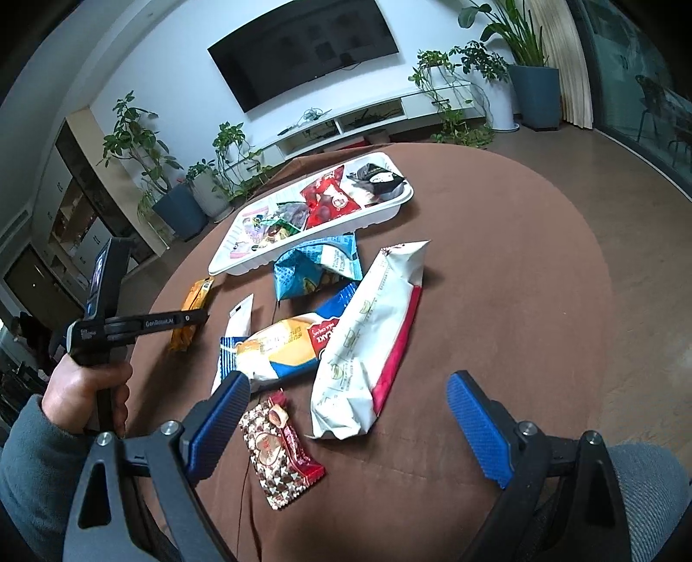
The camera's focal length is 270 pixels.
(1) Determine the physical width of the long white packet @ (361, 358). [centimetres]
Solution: 5.0 centimetres wide.
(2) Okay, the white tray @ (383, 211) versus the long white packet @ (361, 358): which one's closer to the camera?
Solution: The long white packet sits closer.
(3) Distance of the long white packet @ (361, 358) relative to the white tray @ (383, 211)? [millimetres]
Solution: Close to 181 millimetres.
